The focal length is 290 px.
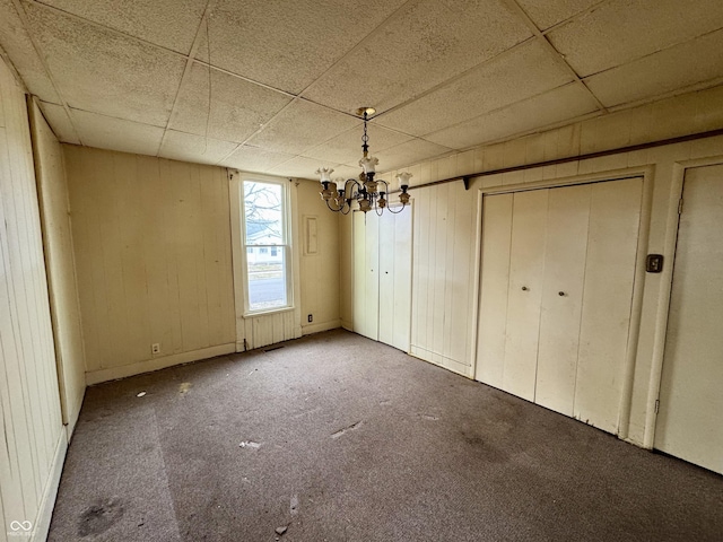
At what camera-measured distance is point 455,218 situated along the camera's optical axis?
310cm

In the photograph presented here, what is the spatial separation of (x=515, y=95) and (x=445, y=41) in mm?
765

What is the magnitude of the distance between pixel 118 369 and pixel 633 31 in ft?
15.3

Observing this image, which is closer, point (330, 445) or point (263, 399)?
point (330, 445)

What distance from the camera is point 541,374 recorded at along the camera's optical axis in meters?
2.57

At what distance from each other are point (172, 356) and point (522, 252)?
3915mm

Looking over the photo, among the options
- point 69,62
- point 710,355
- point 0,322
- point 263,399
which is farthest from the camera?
point 263,399

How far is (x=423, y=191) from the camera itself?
3416 millimetres

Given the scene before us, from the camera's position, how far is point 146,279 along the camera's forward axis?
3229mm

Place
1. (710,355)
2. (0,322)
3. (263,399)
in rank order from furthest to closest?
(263,399) → (710,355) → (0,322)

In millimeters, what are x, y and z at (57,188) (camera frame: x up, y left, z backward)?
(692, 2538, -2441)

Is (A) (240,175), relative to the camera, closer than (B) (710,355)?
No

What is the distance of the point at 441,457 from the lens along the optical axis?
1.98m

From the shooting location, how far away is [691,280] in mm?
1847

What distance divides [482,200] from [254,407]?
287cm

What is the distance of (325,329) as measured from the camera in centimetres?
478

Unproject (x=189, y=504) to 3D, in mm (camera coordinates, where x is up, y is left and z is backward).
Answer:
(-1303, 962, -1636)

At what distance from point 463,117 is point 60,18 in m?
2.20

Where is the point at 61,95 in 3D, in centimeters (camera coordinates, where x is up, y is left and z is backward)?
(110, 188, -184)

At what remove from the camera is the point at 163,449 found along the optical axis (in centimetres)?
206

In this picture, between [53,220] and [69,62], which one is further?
[53,220]

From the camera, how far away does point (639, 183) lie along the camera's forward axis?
2.02 metres

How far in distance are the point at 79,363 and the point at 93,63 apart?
2.64 m
